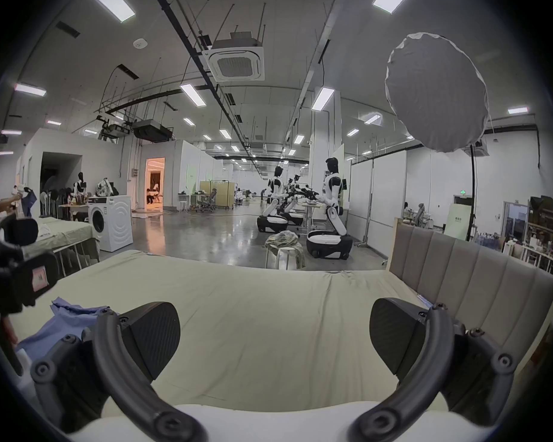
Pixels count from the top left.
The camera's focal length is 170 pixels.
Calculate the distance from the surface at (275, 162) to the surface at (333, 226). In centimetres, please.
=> Around 620.5 cm, point to point.
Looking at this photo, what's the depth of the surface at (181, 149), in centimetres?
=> About 615.3 cm from the camera.
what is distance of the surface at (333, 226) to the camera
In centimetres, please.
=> 264.4 cm.
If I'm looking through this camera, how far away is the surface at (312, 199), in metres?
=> It's roughly 2.441 m from the lens.
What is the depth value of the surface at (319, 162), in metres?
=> The camera is 5.884 m from the surface at (319, 162).
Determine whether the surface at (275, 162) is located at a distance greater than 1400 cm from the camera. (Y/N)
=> N
